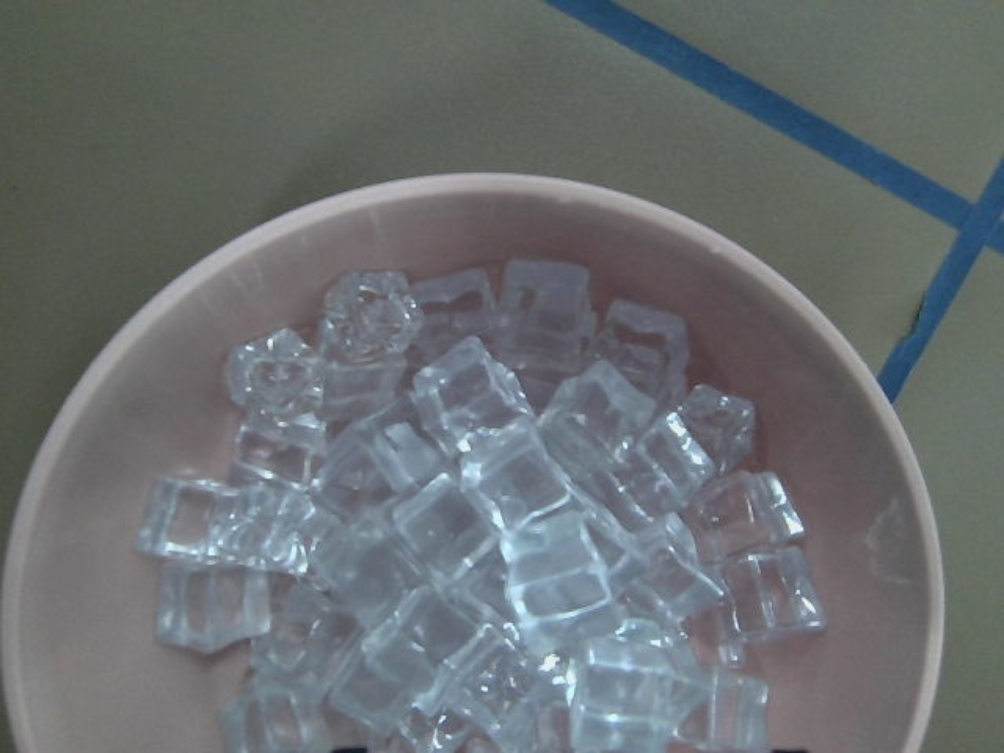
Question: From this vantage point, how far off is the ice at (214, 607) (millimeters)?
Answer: Roughly 194 millimeters.

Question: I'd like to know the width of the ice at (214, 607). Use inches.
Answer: Somewhere near 1.1 inches.

